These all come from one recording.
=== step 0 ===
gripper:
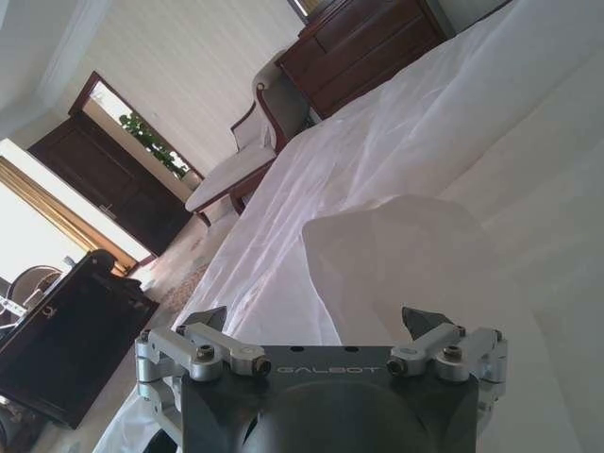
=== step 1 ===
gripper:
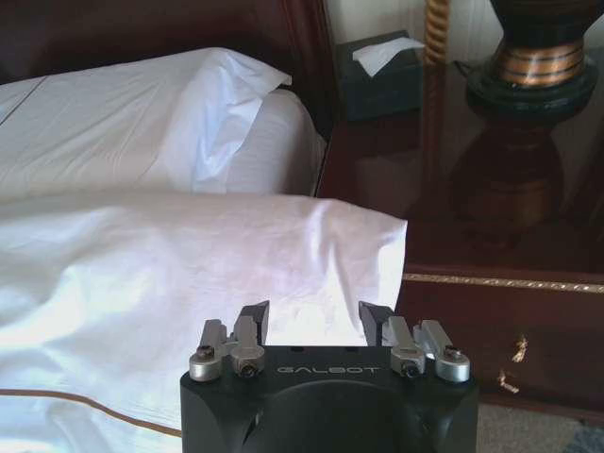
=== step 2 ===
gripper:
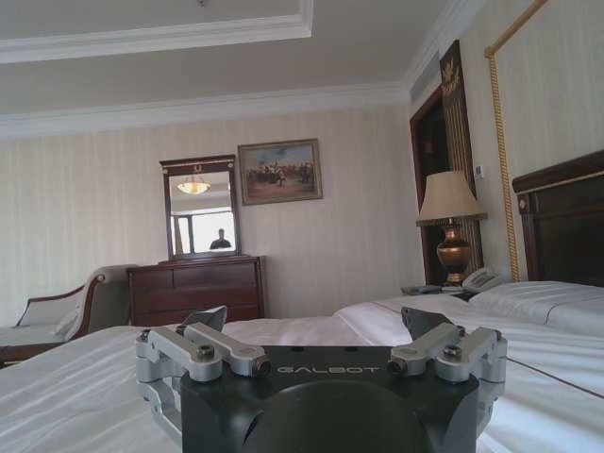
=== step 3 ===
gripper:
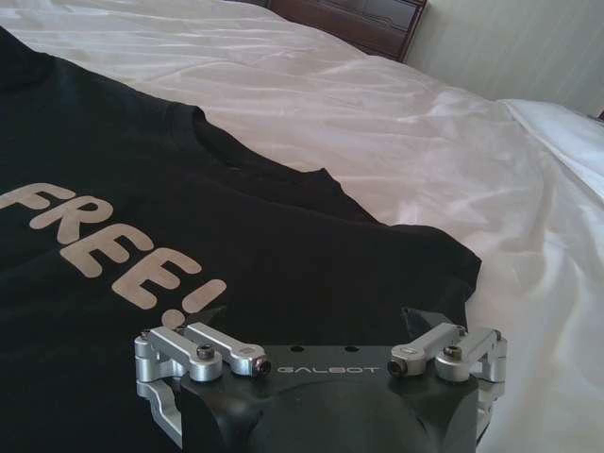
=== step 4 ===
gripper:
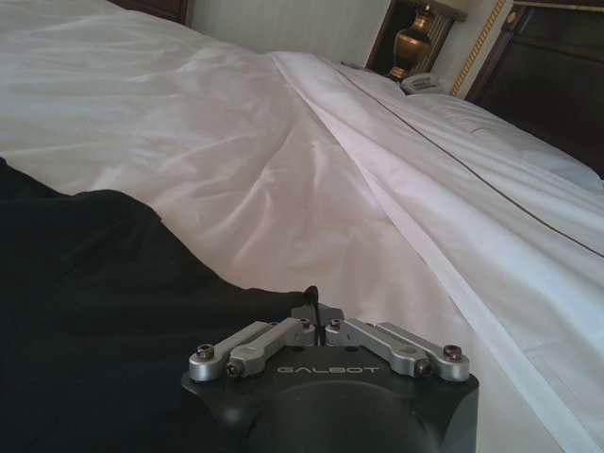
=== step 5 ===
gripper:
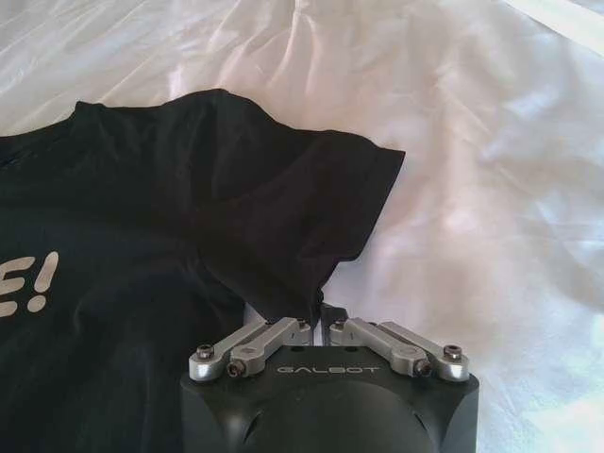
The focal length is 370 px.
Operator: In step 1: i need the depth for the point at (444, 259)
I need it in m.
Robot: About 0.45m
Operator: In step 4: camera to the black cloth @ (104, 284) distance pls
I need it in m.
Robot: About 0.26m
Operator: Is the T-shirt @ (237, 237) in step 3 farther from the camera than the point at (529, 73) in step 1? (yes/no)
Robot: No
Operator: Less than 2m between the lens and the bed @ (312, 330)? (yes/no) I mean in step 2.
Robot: Yes
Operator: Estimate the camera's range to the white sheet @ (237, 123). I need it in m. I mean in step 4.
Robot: About 0.64m
